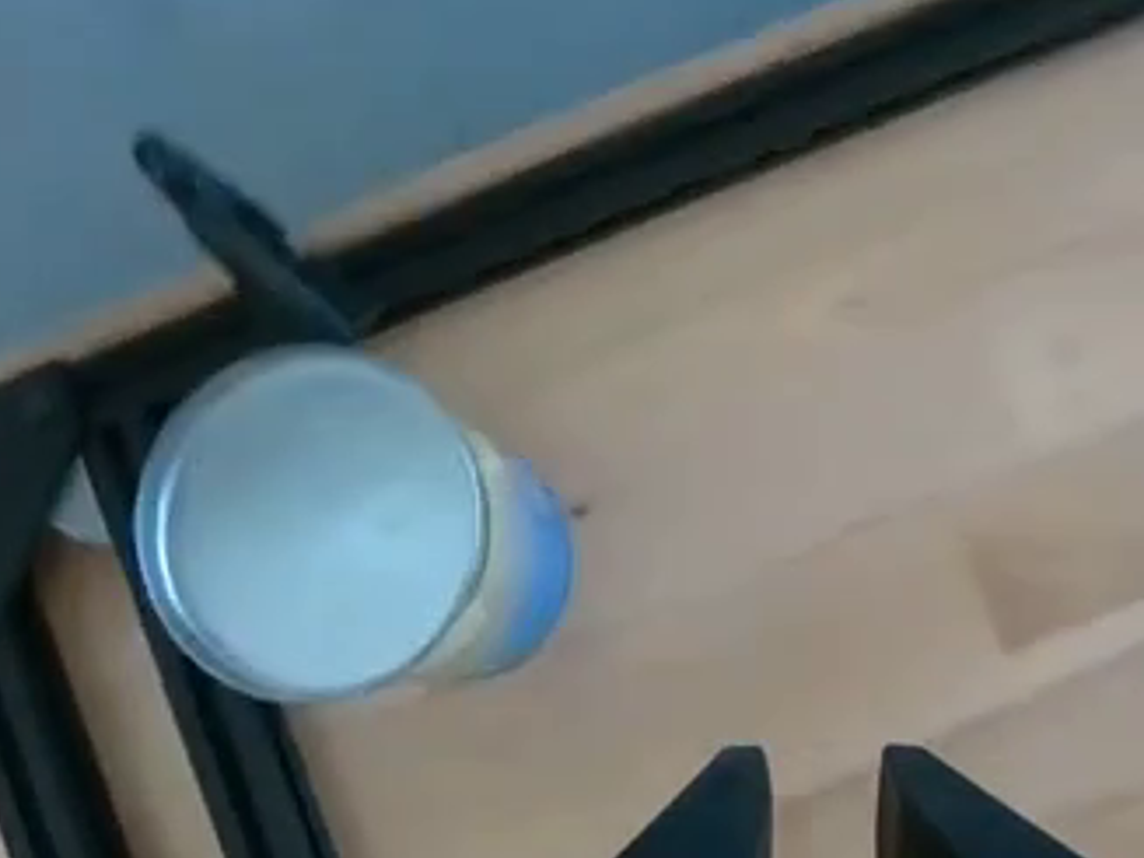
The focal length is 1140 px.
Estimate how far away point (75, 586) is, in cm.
31.7
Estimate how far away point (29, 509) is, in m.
0.296
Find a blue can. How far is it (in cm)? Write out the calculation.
Position in the image: (337, 530)
Opposite edges: (328, 342), (377, 688)
Apparent size = √((377 − 328)² + (688 − 342)²) = 349 px
Real size ≈ 6.9 cm
Depth = focal length × real size / apparent size = 1140 × 6.9 / 349 = 22.5 cm
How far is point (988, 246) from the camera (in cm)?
30.9
